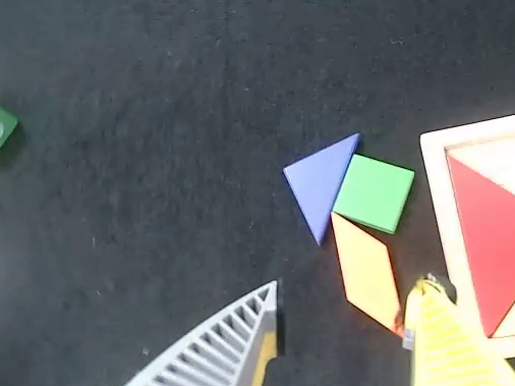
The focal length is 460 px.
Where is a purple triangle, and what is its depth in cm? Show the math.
Pixel: (323, 179)
Opposite edges: (284, 168), (339, 189)
Apparent size = √((339 − 284)² + (189 − 168)²) = 59 px
Actual size ≈ 3.4 cm
Distance from the camera = focal length × actual size ÷ apparent size = 460 × 3.4 ÷ 59 = 26.5 cm
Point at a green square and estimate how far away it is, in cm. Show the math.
Pixel: (375, 193)
Opposite edges: (362, 224), (384, 161)
Apparent size = √((384 − 362)² + (224 − 161)²) = 67 px
Actual size ≈ 3.6 cm
Distance from the camera = focal length × actual size ÷ apparent size = 460 × 3.6 ÷ 67 = 24.7 cm
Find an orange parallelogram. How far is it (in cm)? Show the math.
Pixel: (365, 270)
Opposite edges: (342, 278), (391, 267)
Apparent size = √((391 − 342)² + (278 − 267)²) = 50 px
Actual size ≈ 2.5 cm
Distance from the camera = focal length × actual size ÷ apparent size = 460 × 2.5 ÷ 50 = 23.0 cm
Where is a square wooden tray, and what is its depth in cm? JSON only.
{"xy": [435, 179], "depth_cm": 24.5}
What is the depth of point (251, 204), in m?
0.264
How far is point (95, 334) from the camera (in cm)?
26.5
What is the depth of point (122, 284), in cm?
26.8
